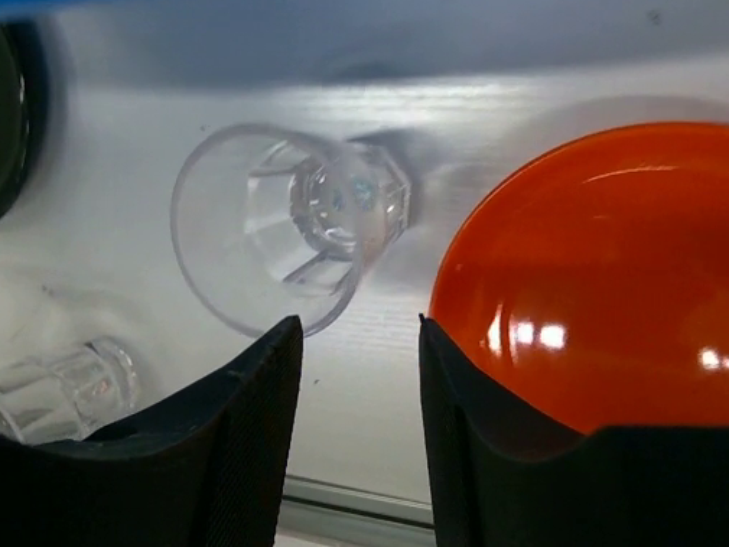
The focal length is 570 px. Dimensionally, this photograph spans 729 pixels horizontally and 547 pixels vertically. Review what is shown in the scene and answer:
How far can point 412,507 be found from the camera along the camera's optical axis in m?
0.26

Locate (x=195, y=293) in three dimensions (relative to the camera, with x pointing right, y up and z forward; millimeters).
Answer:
(-80, -9, 270)

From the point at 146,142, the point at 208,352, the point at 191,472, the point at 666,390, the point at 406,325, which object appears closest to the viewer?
the point at 191,472

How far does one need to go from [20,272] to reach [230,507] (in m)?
0.28

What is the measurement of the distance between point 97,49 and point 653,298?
0.25 m

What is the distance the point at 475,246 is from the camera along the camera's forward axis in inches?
7.87

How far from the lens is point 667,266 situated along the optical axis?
7.27 inches

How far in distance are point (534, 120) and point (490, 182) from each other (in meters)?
0.03

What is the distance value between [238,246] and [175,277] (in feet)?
0.14

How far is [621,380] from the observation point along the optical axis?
7.91 inches

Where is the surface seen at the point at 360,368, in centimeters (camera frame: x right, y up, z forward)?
(-0.2, -4.1, 24.6)

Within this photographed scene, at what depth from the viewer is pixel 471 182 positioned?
0.676 feet

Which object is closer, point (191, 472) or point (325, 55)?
point (191, 472)

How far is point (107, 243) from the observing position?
28.3 cm

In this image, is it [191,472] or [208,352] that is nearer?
[191,472]

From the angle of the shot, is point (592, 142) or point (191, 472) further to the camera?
point (592, 142)

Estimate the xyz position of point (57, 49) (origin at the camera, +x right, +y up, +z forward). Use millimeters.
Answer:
(-142, 104, 262)

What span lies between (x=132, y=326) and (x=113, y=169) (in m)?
0.08

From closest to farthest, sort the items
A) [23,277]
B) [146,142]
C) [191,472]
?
[191,472]
[146,142]
[23,277]

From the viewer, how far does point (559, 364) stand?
0.681ft

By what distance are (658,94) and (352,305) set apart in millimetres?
137

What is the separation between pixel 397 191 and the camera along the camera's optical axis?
218 millimetres

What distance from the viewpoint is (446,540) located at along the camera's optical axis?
3.62 inches
